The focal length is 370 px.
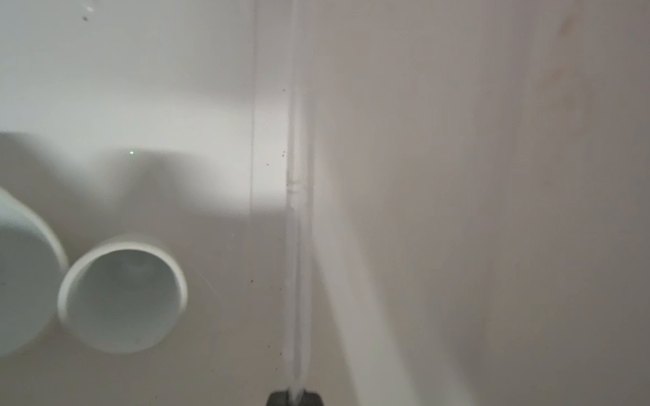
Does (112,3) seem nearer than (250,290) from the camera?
Yes

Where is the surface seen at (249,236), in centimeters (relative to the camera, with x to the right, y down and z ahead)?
(-3.9, 1.6, 18.7)

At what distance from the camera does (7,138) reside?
0.144 metres

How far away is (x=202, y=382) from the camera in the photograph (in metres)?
0.196

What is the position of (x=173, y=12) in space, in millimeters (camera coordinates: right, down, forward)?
(-66, -77, 156)

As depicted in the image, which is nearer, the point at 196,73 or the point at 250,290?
the point at 196,73

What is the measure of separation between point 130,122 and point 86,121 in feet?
0.058

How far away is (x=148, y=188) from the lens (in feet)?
0.544

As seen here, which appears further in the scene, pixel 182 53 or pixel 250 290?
pixel 250 290

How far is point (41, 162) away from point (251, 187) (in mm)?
91

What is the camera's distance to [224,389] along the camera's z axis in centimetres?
20.1

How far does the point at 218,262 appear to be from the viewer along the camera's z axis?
0.185m

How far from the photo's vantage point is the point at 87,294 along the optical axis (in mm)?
139

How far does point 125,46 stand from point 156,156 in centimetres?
4.5

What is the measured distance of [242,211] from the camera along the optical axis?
183 millimetres

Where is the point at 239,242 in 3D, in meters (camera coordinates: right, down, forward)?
(-0.044, 0.019, 0.186)

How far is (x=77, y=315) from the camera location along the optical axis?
13.6 centimetres

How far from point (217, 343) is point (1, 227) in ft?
0.362

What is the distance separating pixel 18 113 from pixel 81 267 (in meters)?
0.069

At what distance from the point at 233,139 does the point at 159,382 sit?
0.407 feet

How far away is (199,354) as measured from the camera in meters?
0.192
